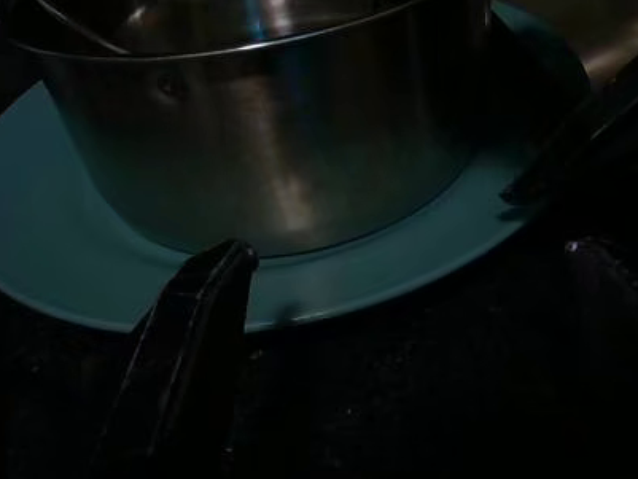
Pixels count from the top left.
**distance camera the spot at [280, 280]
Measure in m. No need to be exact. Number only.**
0.18

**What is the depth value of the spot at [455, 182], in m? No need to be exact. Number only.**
0.20

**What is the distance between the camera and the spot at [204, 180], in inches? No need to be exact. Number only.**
7

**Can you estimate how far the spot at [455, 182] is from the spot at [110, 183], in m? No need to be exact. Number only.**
0.10

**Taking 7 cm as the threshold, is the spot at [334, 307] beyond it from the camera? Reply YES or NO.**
YES

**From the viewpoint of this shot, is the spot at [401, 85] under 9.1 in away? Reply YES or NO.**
YES

